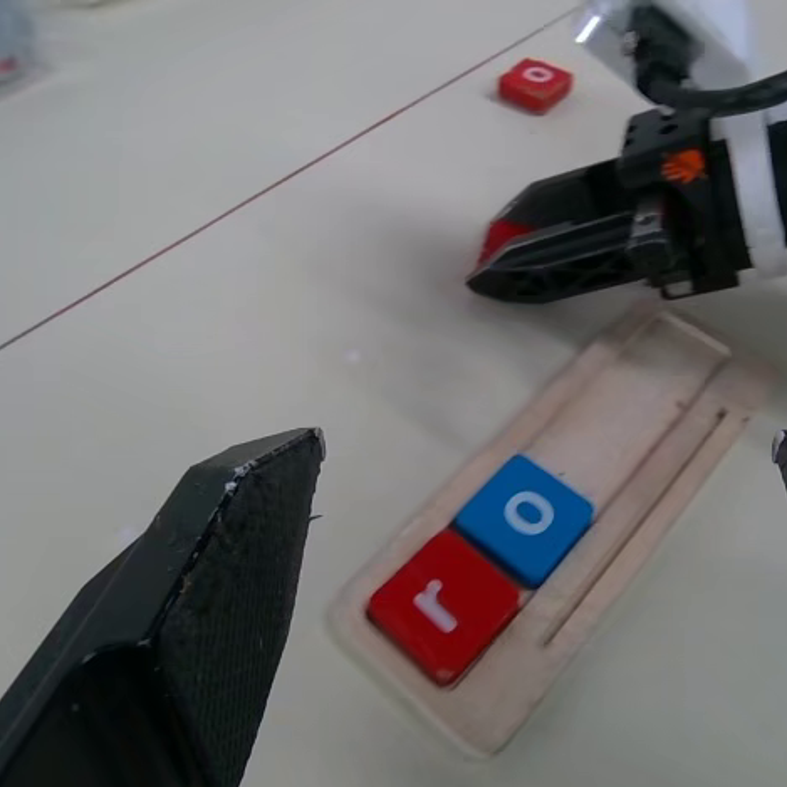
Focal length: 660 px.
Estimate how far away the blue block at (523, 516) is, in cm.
20.1
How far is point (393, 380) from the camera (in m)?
0.231
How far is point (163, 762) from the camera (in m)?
0.062
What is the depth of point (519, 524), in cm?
19.5
